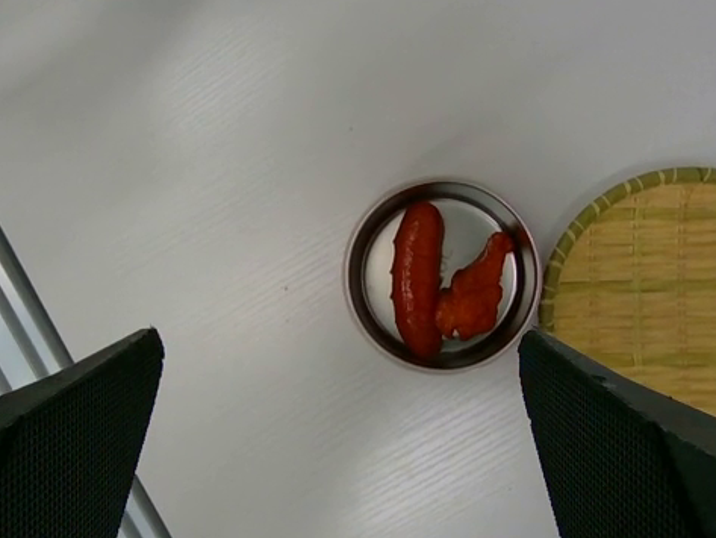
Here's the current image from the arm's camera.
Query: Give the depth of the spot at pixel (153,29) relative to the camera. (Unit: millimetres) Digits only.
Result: 411
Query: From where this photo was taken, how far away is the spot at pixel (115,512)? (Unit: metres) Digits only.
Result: 0.123
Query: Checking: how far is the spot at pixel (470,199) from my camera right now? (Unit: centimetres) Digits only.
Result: 36.5
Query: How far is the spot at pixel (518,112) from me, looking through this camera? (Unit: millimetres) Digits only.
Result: 386
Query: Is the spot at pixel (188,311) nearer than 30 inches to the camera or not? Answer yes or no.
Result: Yes
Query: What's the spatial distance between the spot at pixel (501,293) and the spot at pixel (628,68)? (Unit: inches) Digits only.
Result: 6.7
